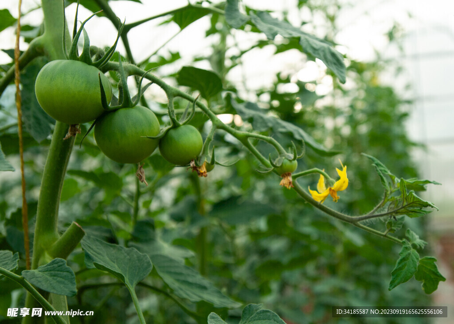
What is the distance between the camera and the plant branch @ (256,152) in inches? A rough figure will do. Format: JSON
Answer: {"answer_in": 17}
please estimate depth for the green calyx @ (123,91)
Give it in inches. A rough figure will do. Format: JSON
Answer: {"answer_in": 15}
How far back from the lens is the young fruit on stem @ (75,83) in inches? A rough figure will do. Format: JSON
Answer: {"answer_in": 14}
camera distance: the thick green stalk @ (51,192) less than the unripe tomato cluster @ (114,126)? Format: JSON
Answer: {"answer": false}
Where along the depth axis is the point at (52,87), counting from the camera in inches? A rough figure will do. Format: JSON
Answer: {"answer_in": 14}
Estimate the camera's range to the point at (406,270). Give it in inches. A rough figure will do. Format: JSON
Answer: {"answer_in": 16}
